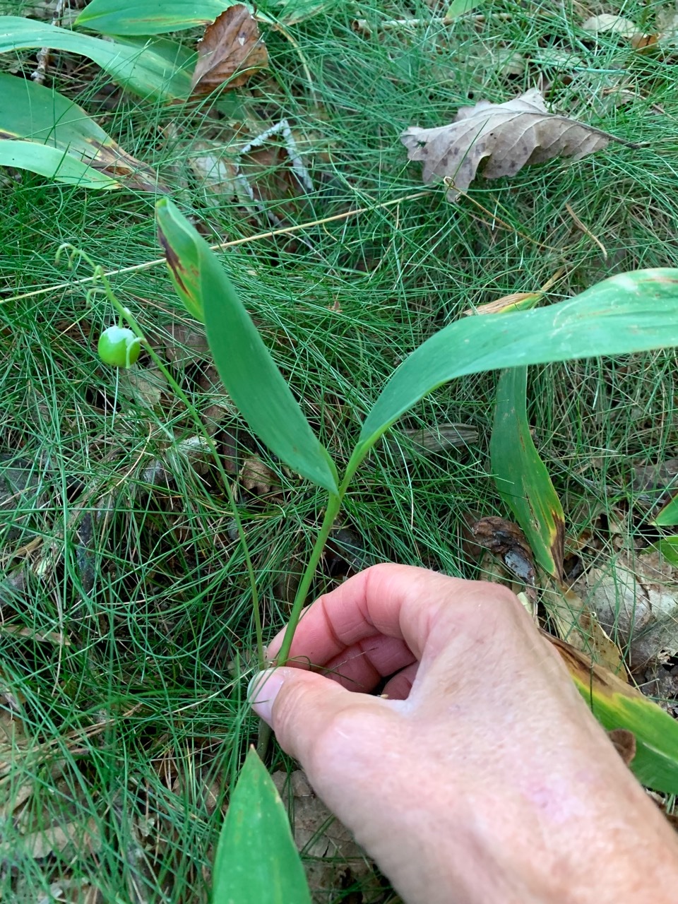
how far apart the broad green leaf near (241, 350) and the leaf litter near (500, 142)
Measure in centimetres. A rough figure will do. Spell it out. thirty-one centimetres
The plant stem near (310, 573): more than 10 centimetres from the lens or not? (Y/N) Y
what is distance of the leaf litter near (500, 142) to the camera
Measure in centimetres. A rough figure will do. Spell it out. fifty-one centimetres
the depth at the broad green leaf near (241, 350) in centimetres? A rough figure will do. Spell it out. twenty-seven centimetres
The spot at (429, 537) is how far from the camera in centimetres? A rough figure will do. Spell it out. forty-four centimetres
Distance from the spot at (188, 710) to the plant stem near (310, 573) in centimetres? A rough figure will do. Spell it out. ten centimetres
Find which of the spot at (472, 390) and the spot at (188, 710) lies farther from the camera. the spot at (472, 390)
